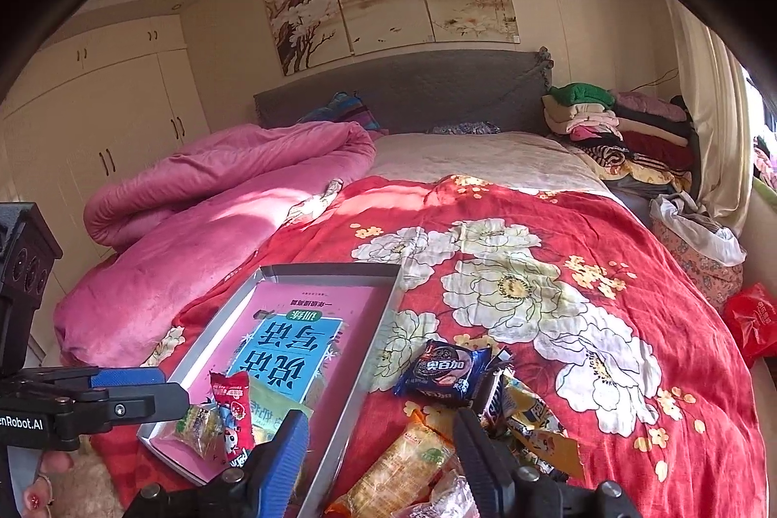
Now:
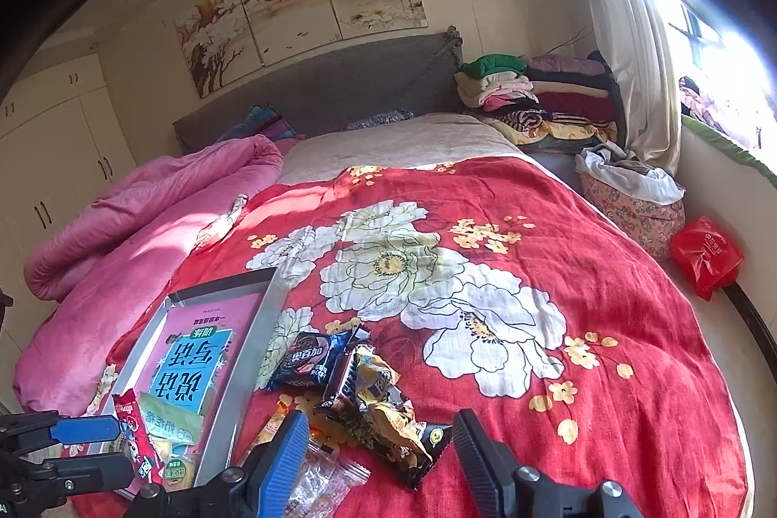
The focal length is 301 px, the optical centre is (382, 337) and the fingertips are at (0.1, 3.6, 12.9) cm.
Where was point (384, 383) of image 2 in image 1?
[543, 410]
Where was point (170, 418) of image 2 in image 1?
[268, 406]
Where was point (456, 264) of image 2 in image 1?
[579, 302]
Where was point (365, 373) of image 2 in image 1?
[517, 397]
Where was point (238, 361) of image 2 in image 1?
[366, 359]
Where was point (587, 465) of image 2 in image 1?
[668, 501]
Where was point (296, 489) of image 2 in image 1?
[448, 505]
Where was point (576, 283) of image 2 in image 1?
[672, 341]
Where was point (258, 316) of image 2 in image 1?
[384, 314]
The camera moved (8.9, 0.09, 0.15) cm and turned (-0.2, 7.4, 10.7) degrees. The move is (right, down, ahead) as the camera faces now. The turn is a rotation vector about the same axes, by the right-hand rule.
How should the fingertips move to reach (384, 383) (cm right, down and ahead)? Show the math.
Match in image 1: (543, 410)
Lens distortion: too large to triangulate
Depth ≈ 18.7 cm
Right of the camera = (x - centre x) · depth / focal length = (384 - 382) · 18.7 / 301 = 0.1 cm
Down from the camera = (y - centre y) · depth / focal length = (383 - 337) · 18.7 / 301 = 2.9 cm
From the fingertips = (right, down, depth) - fingertips = (0.1, 2.9, 18.7) - (0.1, 3.6, 12.9) = (0.0, -0.7, 5.8) cm
Between the fingers? no
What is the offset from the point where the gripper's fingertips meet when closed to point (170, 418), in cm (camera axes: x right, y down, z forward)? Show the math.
Match in image 1: (268, 406)
Lens distortion: too large to triangulate
Depth ≈ 23.3 cm
Right of the camera ≈ -20.8 cm
Down from the camera ≈ 8.0 cm
From the fingertips = (right, down, depth) - fingertips = (-20.8, 8.0, 23.3) - (0.1, 3.6, 12.9) = (-20.9, 4.4, 10.4) cm
Between the fingers? no
